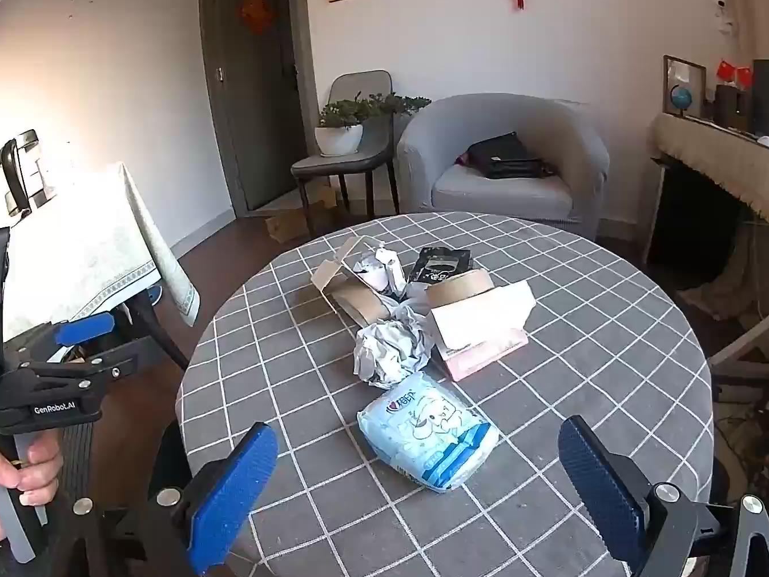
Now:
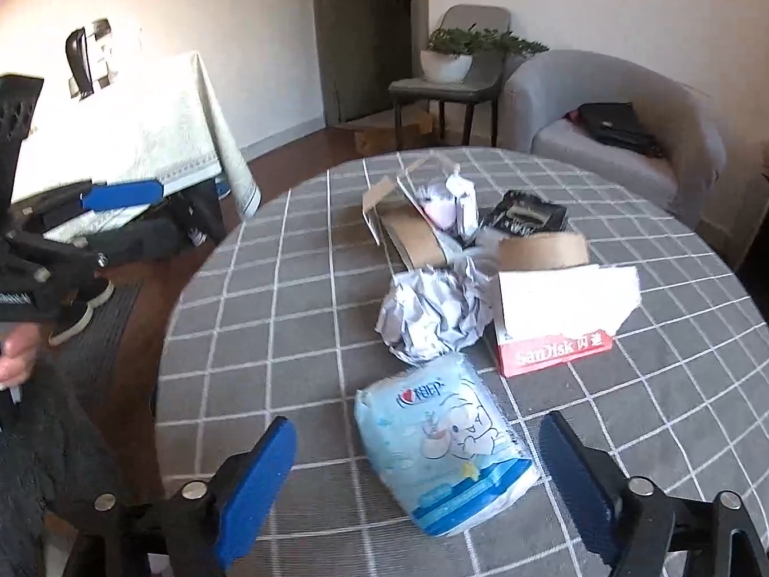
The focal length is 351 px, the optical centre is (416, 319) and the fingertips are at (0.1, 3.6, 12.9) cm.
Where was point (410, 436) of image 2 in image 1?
[404, 429]
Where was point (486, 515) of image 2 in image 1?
[472, 467]
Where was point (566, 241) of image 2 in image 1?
[473, 276]
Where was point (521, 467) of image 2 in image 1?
[484, 428]
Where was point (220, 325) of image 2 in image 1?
[226, 402]
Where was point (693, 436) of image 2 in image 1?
[611, 382]
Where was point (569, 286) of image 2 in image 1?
[483, 305]
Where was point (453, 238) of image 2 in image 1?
[389, 296]
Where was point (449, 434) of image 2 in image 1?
[429, 421]
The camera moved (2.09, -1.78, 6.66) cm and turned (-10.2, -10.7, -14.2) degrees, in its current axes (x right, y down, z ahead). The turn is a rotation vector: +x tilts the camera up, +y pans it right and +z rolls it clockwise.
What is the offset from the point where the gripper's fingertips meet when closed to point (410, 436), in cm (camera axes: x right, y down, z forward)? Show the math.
Same point in image 1: (404, 429)
Lens distortion: small
Corrected for the turn = (404, 429) rotated by (10.2, 10.7, 14.2) degrees = (450, 366)
Parallax in y = 366 - 436 = -70 px
Pixels from centre = 366 - 319 = 47 px
Depth = (focal length · move down - pixels from centre · move ahead) / parallax = (351 · (-1.78) - 47 · 6.66) / (-70) = (-624.78 - 313.02) / (-70) = -937.8 / (-70) = 13.4 cm
Right of the camera = (x - centre x) · depth / focal length = (410 - 416) · 13.4 / 351 = -0.2 cm
Down from the camera = (y - centre y) · depth / focal length = (436 - 319) · 13.4 / 351 = 4.5 cm
Offset = (right, down, depth) - fingertips = (-0.2, 4.5, 13.4) - (0.1, 3.6, 12.9) = (-0.3, 0.9, 0.5) cm
Between the fingers? maybe
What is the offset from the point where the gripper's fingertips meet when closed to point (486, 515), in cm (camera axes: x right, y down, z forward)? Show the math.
Same point in image 1: (472, 467)
Lens distortion: too large to triangulate
Depth by eye ≈ 11.6 cm
Right of the camera ≈ 2.6 cm
Down from the camera ≈ 7.4 cm
Offset = (right, down, depth) - fingertips = (2.6, 7.4, 11.6) - (0.1, 3.6, 12.9) = (2.5, 3.8, -1.3) cm
Between the fingers? no
